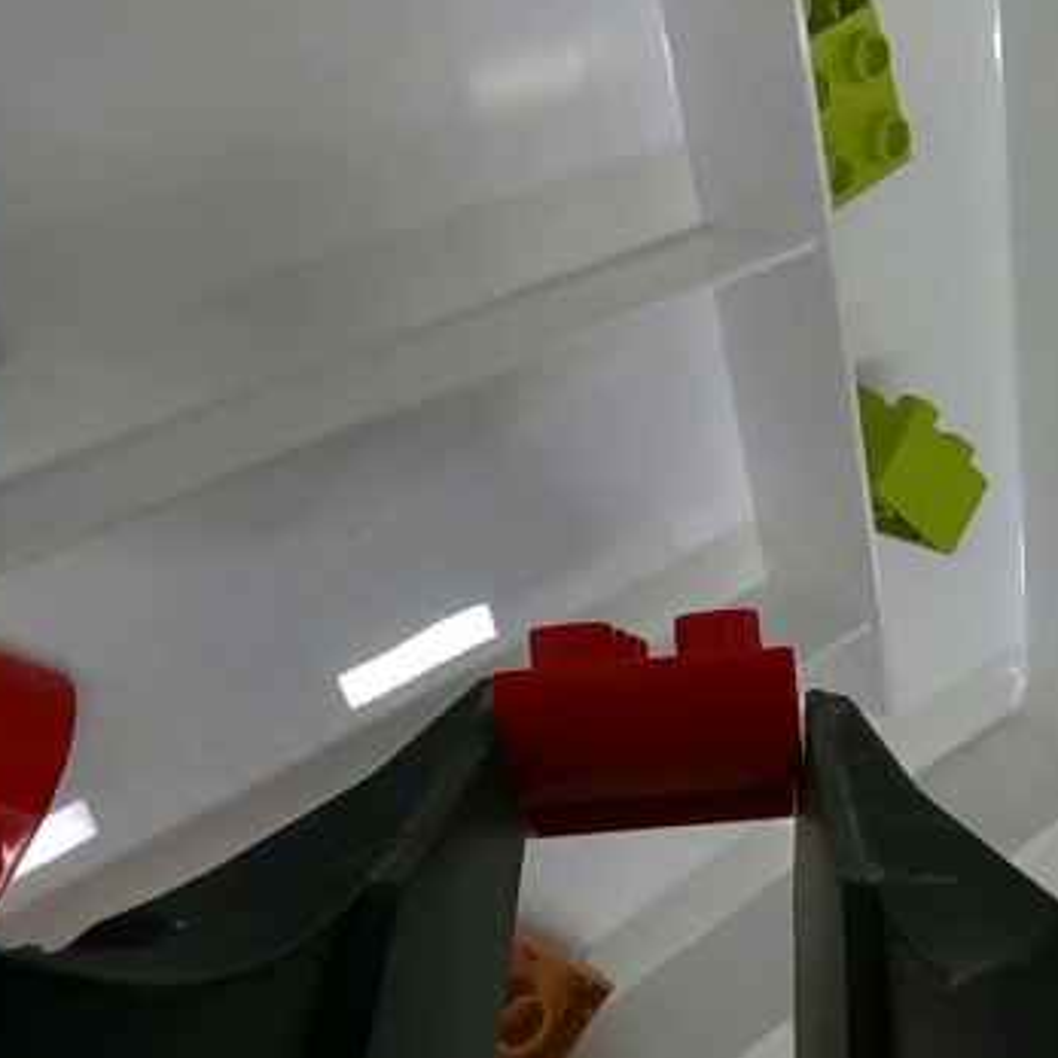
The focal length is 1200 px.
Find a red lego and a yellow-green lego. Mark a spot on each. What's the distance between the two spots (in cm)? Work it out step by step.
Red lego: at (623, 739), depth ≈ 12.8 cm
Yellow-green lego: at (867, 135), depth ≈ 23.3 cm
Gap across the image ≈ 11.2 cm
Depth gap = 23.3 − 12.8 = 10.5 cm
Total distance = √(gap across the image² + depth gap²) = √(11.2² + 10.5²) = 15.4 cm
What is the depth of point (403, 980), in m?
0.089
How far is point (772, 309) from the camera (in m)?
0.230
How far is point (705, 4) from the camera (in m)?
0.208
